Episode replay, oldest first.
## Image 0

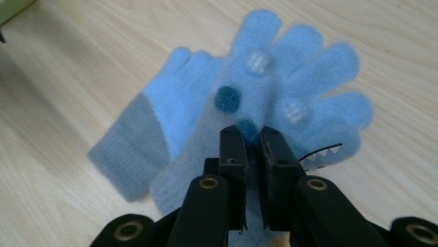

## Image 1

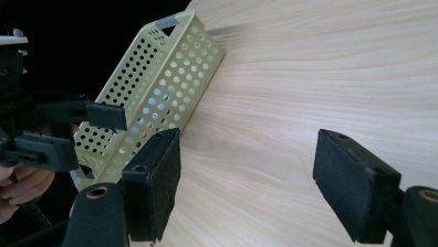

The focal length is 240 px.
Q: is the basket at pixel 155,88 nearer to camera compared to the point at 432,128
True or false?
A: False
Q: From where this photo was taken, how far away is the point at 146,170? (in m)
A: 0.068
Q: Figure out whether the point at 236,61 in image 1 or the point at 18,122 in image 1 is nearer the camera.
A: point at 18,122 in image 1
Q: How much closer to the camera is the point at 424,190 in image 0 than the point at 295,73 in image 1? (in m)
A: 0.100
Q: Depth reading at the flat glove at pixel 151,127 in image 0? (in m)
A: 0.192
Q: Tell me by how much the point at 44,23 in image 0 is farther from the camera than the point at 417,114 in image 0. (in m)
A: 0.061
